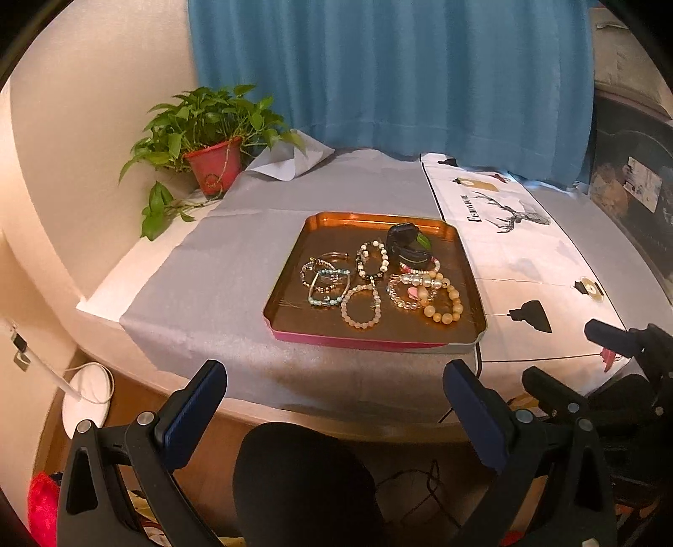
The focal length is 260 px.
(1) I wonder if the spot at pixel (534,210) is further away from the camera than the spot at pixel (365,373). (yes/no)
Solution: Yes
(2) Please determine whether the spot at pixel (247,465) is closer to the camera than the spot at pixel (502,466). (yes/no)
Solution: No
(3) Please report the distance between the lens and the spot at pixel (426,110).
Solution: 58.5 cm
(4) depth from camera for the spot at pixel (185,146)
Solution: 47.8 cm
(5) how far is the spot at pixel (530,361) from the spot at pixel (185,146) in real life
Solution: 75.7 cm
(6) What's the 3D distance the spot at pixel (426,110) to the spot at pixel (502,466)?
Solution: 80.1 cm
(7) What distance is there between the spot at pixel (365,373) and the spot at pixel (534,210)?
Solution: 57.7 cm
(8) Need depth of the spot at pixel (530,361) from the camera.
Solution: 22.3 cm
